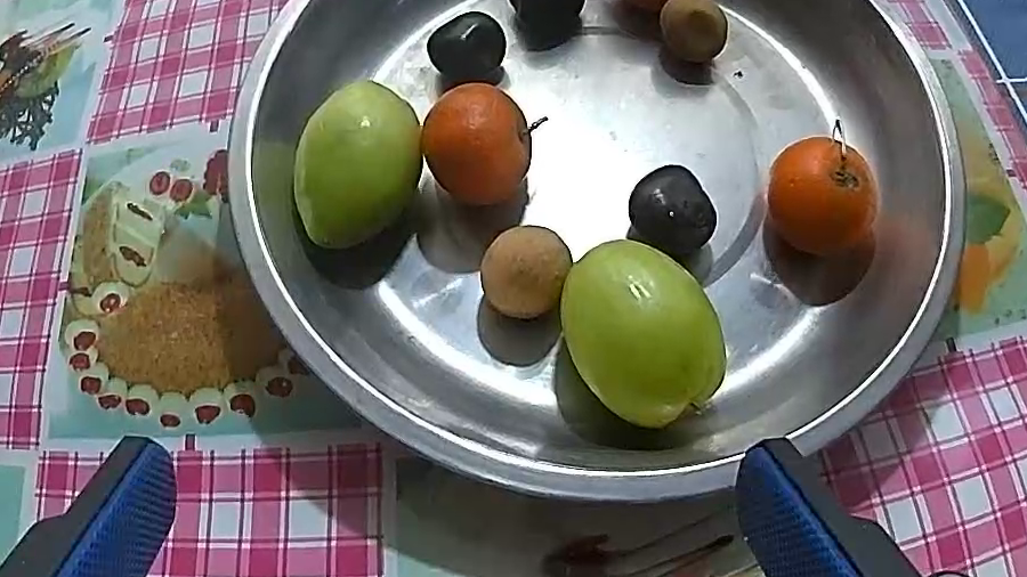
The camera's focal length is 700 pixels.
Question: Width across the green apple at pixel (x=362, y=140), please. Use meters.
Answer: 0.038

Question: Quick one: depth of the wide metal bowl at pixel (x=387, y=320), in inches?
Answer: 8.3

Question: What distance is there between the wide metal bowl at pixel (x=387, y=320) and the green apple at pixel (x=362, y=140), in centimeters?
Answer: 5.4

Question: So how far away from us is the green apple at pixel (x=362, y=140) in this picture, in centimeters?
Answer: 20.3

